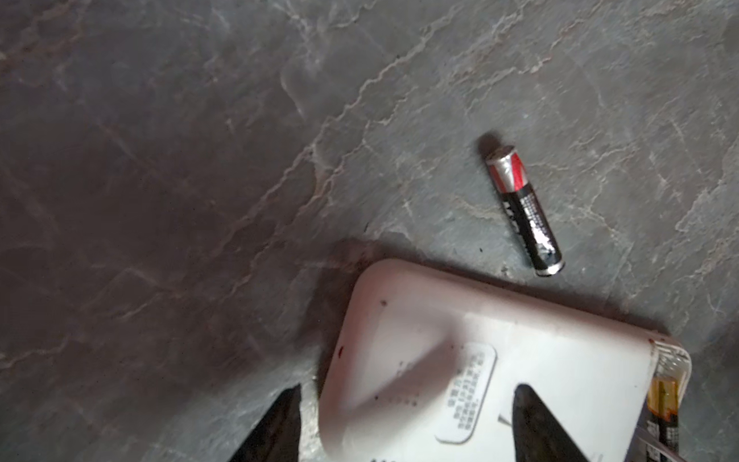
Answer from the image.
**Question:** What distance is there between point (140, 45) and the label at (465, 394) in cm?
**Answer:** roughly 12.6 cm

**Question:** What is the distance between the camera and point (115, 410) in cm?
**Answer:** roughly 11.6 cm

**Question:** Depth estimate for point (642, 335), please. Report lengths in cm.
**Answer:** roughly 12.9 cm

